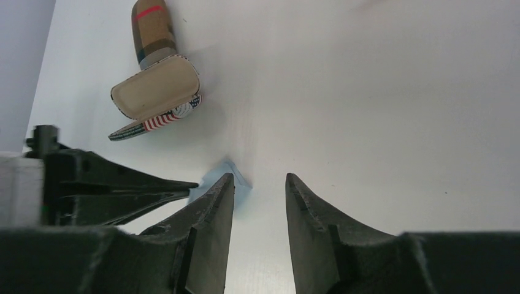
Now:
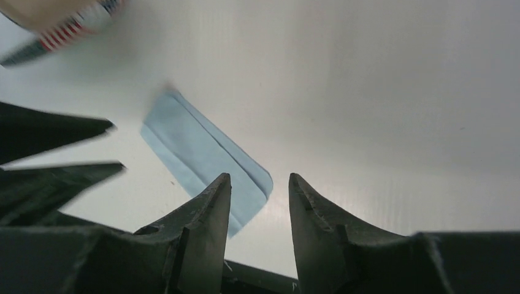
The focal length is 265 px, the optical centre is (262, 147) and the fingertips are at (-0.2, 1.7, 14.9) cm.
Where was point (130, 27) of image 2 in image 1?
[202, 117]
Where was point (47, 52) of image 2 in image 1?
[144, 131]
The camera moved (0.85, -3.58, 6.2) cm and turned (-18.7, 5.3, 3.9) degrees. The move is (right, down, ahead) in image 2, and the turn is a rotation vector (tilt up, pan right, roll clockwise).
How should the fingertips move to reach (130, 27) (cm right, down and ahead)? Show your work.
Match in image 1: (202, 117)
Lens distortion: small
Without the rotation = (202, 117) rotated by (18.7, -5.3, -3.9) degrees = (163, 26)
Disparity in x = 163 - 130 = 33 px
Pixels from centre = 163 - 262 = -99 px
Depth = (focal length * move right - pixels from centre * move ahead) / disparity = (265 * 0.85 - (-99) * 6.2) / 33 = (225.25 - (-613.8)) / 33 = 839.05 / 33 = 25.4 cm
Right of the camera: about -12.8 cm
Down from the camera: about -11.6 cm
Offset = (right, down, depth) - fingertips = (-12.8, -11.6, 25.4) - (-0.2, 1.7, 14.9) = (-12.6, -13.3, 10.5) cm
If I closed now, would that point be between the fingertips? no
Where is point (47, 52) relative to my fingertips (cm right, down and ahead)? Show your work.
Match in image 1: (144, 131)
Lens distortion: small
Without the rotation = (144, 131) rotated by (18.7, -5.3, -3.9) degrees = (99, 46)
Disparity in x = 99 - 47 = 52 px
Pixels from centre = 99 - 262 = -163 px
Depth = (focal length * move right - pixels from centre * move ahead) / disparity = (265 * 0.85 - (-163) * 6.2) / 52 = (225.25 - (-1010.6)) / 52 = 1235.85 / 52 = 23.8 cm
Right of the camera: about -19.6 cm
Down from the camera: about -8.7 cm
Offset = (right, down, depth) - fingertips = (-19.6, -8.7, 23.8) - (-0.2, 1.7, 14.9) = (-19.4, -10.4, 8.9) cm
If I closed now, would that point be between the fingertips? no
